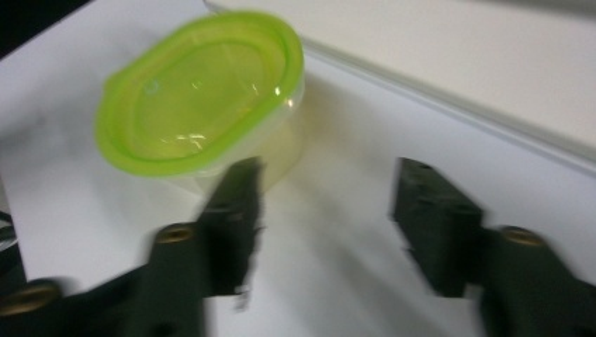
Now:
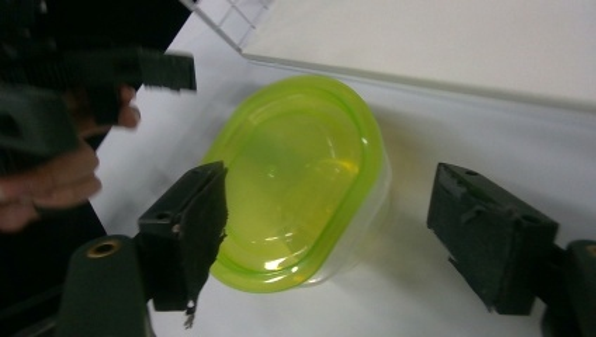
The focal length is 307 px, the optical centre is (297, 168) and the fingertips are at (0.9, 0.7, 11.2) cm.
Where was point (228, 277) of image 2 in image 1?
[110, 153]
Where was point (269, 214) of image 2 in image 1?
[180, 115]
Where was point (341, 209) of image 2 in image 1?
[240, 123]
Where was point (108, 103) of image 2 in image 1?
out of view
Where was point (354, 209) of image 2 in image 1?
[251, 126]
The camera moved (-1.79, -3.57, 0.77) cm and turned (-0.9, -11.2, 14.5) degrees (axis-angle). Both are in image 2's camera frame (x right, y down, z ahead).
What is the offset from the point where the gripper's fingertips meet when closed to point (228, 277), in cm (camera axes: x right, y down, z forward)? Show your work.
Same point in image 1: (110, 153)
Lens distortion: small
Corrected for the turn = (110, 153) rotated by (0.9, 11.2, -14.5) degrees = (185, 186)
Disparity in y = 186 - 277 = -91 px
Pixels from centre = 186 - 168 = 18 px
Depth = (focal length · move down - pixels from centre · move ahead) / disparity = (307 · (-3.57) - 18 · 0.77) / (-91) = (-1095.99 - 13.86) / (-91) = -1109.85 / (-91) = 12.2 cm
Right of the camera = (x - centre x) · depth / focal length = (228 - 297) · 12.2 / 307 = -2.7 cm
Down from the camera = (y - centre y) · depth / focal length = (277 - 168) · 12.2 / 307 = 4.3 cm
Offset = (right, down, depth) - fingertips = (-2.7, 4.3, 12.2) - (0.9, 0.7, 11.2) = (-3.6, 3.6, 1.0) cm
Between the fingers? no
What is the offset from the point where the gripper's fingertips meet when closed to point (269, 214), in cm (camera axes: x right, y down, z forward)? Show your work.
Same point in image 1: (180, 115)
Lens distortion: small
Corrected for the turn = (180, 115) rotated by (0.9, 11.2, -14.5) degrees = (235, 135)
Disparity in y = 135 - 214 = -79 px
Pixels from centre = 135 - 168 = -33 px
Depth = (focal length · move down - pixels from centre · move ahead) / disparity = (307 · (-3.57) - (-33) · 0.77) / (-79) = (-1095.99 - (-25.41)) / (-79) = -1070.58 / (-79) = 13.6 cm
Right of the camera = (x - centre x) · depth / focal length = (269 - 297) · 13.6 / 307 = -1.2 cm
Down from the camera = (y - centre y) · depth / focal length = (214 - 168) · 13.6 / 307 = 2.0 cm
Offset = (right, down, depth) - fingertips = (-1.2, 2.0, 13.6) - (0.9, 0.7, 11.2) = (-2.1, 1.3, 2.4) cm
Between the fingers? no
